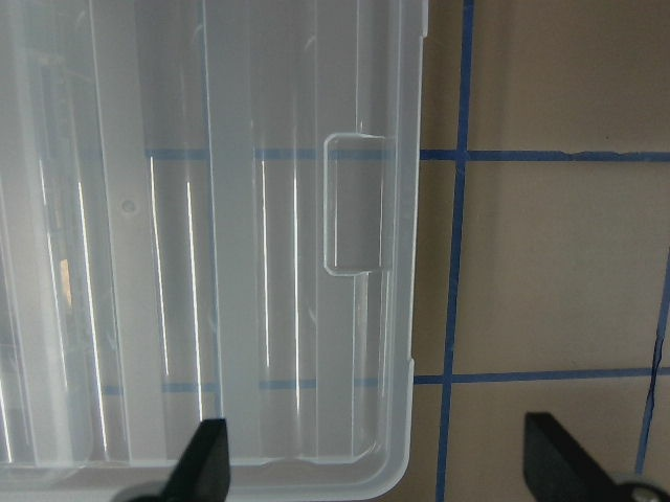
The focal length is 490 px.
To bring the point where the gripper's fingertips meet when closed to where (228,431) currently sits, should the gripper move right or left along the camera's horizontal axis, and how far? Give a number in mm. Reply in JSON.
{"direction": "left", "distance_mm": 112}

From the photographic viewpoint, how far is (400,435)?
0.341m

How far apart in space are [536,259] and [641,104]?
0.603ft

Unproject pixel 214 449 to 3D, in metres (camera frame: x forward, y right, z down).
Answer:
(0.130, -0.033, 0.053)

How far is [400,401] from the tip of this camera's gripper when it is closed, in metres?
0.190

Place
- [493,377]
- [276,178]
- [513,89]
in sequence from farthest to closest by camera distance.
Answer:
[493,377] → [513,89] → [276,178]

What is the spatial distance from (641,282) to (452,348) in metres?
0.216

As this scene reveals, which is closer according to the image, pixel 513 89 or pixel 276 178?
pixel 276 178

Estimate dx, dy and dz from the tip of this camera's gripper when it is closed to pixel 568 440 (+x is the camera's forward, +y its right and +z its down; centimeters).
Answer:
(-3.4, 4.8, -0.8)

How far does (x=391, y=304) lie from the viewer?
1.093 ft

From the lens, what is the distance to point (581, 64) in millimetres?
468

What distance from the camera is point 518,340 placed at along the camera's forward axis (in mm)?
527

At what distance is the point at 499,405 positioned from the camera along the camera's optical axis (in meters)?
0.542

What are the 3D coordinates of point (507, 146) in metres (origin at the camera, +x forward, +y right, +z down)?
(0.479, 0.167, -0.103)

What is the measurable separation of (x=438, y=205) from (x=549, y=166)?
11.8cm

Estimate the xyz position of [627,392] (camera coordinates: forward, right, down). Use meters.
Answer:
(0.553, 0.331, 0.162)

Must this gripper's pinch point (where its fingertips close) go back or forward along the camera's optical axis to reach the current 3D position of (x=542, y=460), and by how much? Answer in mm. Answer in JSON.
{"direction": "back", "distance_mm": 28}

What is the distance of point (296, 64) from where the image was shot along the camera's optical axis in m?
0.403

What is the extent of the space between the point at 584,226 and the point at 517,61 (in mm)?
182

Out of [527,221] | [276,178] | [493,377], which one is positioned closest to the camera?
[276,178]

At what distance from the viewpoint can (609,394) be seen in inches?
21.72

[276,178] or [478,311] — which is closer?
[276,178]

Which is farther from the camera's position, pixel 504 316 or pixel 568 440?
pixel 504 316

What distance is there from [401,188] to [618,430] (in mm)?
452

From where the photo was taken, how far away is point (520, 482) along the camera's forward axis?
56.8cm

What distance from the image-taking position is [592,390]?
548 mm

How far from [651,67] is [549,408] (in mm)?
372
